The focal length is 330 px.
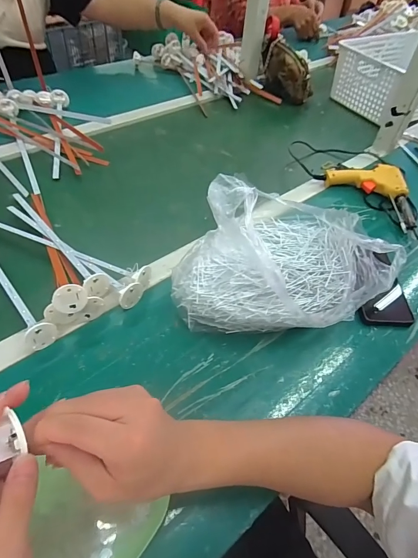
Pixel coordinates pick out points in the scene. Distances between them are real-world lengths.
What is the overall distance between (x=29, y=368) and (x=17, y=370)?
14 millimetres

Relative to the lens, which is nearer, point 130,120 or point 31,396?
point 31,396

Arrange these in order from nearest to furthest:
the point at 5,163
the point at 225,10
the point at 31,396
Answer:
1. the point at 31,396
2. the point at 5,163
3. the point at 225,10

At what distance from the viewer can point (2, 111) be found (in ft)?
2.551

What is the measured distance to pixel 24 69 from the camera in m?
1.029

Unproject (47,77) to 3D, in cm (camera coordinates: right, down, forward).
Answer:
(-50.6, -61.8, 112.7)

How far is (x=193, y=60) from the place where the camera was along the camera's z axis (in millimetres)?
1085

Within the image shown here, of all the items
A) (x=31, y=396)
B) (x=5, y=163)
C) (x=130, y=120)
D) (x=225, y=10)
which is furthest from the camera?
(x=225, y=10)

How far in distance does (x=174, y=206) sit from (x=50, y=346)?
33.2 cm

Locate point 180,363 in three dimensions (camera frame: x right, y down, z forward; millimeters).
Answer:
(-36, 107, 408)

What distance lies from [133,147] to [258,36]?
0.525m

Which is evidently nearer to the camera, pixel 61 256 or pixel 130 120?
pixel 61 256

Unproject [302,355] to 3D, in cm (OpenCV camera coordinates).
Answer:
(12.6, 10.6, 44.0)

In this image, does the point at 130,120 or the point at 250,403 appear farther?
the point at 130,120

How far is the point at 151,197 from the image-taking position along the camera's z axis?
2.104ft

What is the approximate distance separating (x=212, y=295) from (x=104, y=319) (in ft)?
0.497

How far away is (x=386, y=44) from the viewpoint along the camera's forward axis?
1.248 m

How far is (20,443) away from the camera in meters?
0.203

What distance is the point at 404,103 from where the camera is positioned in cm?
75.7

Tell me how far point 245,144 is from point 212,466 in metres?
0.763

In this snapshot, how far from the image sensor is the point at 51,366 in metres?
0.392

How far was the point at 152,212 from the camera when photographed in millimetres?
614

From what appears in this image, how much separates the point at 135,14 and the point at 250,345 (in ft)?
3.629
